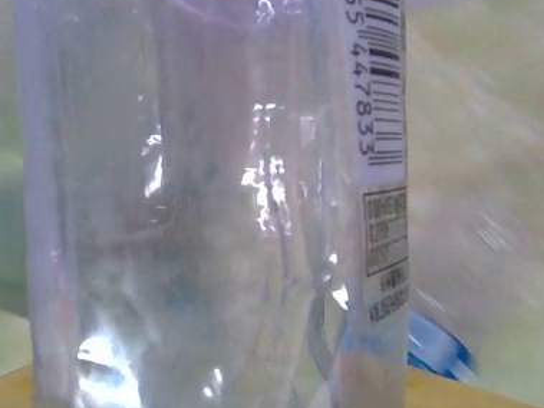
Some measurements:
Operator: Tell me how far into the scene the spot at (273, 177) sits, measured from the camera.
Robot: 73 millimetres.
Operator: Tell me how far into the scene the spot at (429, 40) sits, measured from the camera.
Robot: 450 millimetres.
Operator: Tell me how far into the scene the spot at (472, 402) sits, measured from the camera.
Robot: 76 millimetres.
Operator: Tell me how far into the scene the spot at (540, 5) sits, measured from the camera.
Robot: 432 millimetres.
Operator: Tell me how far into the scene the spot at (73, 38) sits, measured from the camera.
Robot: 73 millimetres.
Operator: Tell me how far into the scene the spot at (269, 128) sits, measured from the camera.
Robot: 73 millimetres.
